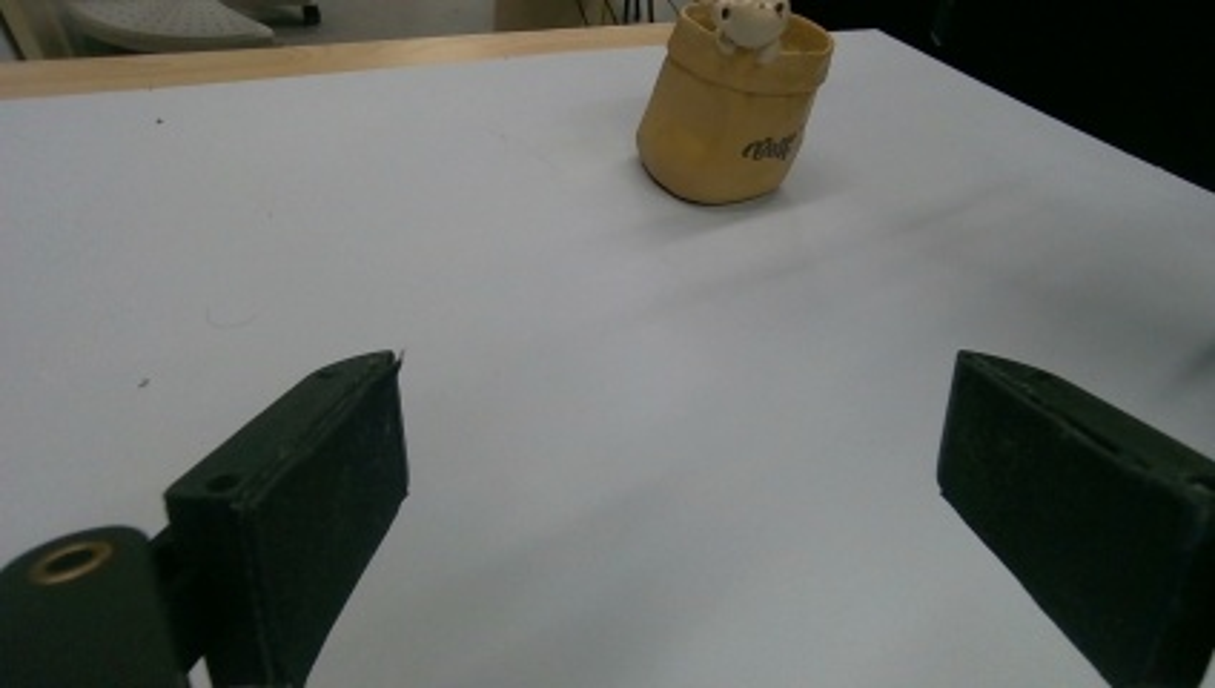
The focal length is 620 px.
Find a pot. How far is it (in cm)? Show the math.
Location: (732, 107)
Opposite edges: (660, 74), (806, 126)
Size in pixels = √((806 - 660)² + (126 - 74)²) = 155 px
Physical size ≈ 7.5 cm
Distance from the camera = focal length × physical size / size in pixels = 620 × 7.5 / 155 = 30.0 cm
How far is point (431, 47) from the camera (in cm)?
45.0
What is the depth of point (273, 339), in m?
0.213
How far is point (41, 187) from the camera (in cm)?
25.0
